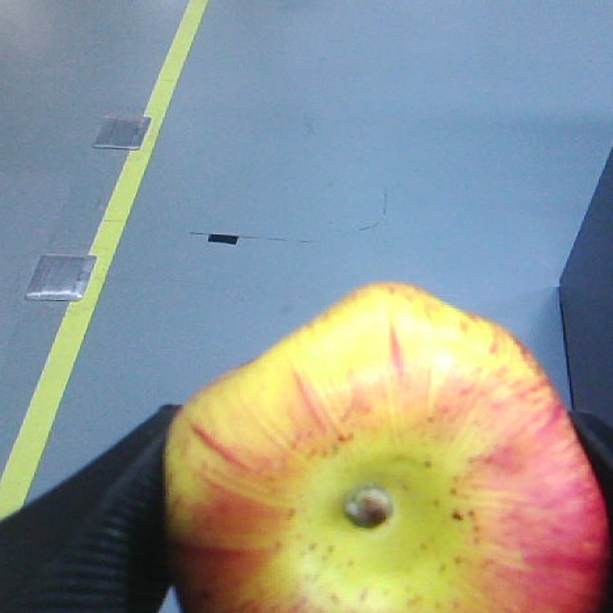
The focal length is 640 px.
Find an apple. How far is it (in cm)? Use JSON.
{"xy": [387, 472], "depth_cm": 10.2}
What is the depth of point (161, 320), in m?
1.301
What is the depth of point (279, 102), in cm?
167.0
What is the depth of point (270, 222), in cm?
144.5
